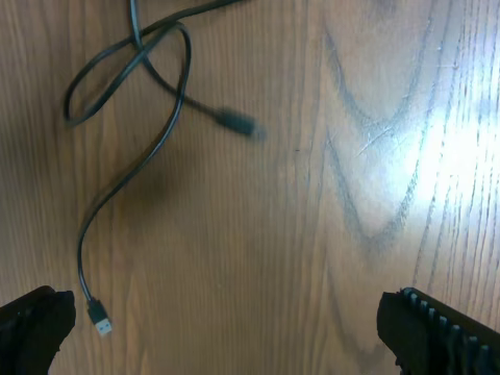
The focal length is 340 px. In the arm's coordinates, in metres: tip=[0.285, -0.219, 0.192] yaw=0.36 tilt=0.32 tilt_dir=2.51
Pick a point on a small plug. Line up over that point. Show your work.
Small plug: pixel (97, 313)
Where the gripper would land: (269, 183)
Gap right in the picture: about -0.171 m
Gap up in the picture: about -0.142 m
Picture right, in the arm's axes = (cos(yaw), sin(yaw)) = (cos(0.36), sin(0.36)) = (0.936, 0.352)
Picture up, in the arm's axes = (-sin(yaw), cos(yaw)) = (-0.352, 0.936)
Move = gap right * picture right + gap up * picture up = -0.171 * (0.936, 0.352) + (-0.142) * (-0.352, 0.936) = (-0.110, -0.193) m
New position = tip + move = (0.285, -0.219) + (-0.110, -0.193) = (0.175, -0.412) m
Distance to move = sqrt((-0.110)^2 + (-0.193)^2) = 0.222 m
Lined up already (within 0.02 m)? 0.222 >= 0.02, so no
